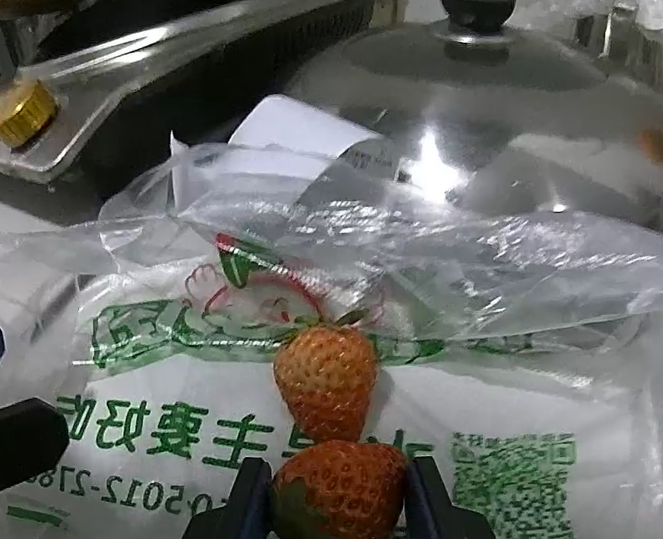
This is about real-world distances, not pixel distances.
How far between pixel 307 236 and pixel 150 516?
10.5 centimetres

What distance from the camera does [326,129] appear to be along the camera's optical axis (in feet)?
0.545

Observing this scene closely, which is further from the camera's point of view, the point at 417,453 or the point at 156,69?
the point at 156,69

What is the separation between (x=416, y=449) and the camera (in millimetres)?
145

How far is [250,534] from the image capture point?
8.6 cm

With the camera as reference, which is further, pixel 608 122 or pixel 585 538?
pixel 608 122

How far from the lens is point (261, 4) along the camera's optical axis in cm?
31.6

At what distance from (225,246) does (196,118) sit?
0.184 m

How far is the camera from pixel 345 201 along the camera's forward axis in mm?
154

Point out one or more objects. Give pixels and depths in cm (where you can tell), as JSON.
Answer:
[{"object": "big steel pan lid", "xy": [501, 117], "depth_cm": 19.7}, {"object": "clear plastic bag", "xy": [621, 394]}]

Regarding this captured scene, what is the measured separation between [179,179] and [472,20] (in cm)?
17.2

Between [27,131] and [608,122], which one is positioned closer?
[608,122]

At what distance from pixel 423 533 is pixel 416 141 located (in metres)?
0.160

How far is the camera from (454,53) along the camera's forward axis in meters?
0.231

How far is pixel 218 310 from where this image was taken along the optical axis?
0.178 metres

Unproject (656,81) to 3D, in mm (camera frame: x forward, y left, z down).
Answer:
(338, -281, -178)

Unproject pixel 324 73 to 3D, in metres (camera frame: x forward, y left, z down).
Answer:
(0.248, 0.004, -0.106)

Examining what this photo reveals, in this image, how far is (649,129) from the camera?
195 millimetres
